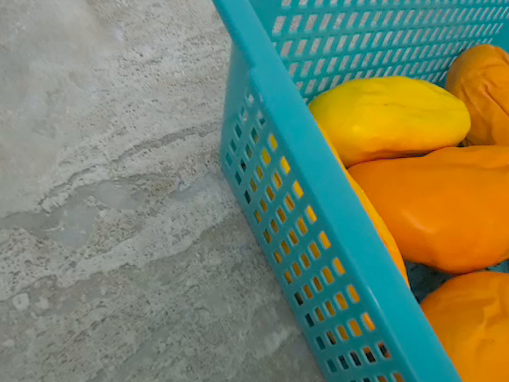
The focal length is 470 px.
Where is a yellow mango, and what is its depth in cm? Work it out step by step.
Location: (382, 115)
Endpoints: (383, 77), (397, 156)
Size in pixels = √((397 − 383)² + (156 − 77)²) = 80 px
Physical size ≈ 4.6 cm
Depth = focal length × physical size ÷ size in pixels = 470 × 4.6 ÷ 80 = 27.0 cm
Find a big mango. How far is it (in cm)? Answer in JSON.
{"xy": [470, 206], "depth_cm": 25.7}
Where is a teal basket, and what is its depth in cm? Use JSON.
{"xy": [336, 10], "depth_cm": 23.9}
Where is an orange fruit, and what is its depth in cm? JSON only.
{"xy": [503, 331], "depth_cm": 21.0}
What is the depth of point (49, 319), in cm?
18.6
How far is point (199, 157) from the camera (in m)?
0.256
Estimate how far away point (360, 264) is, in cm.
13.9
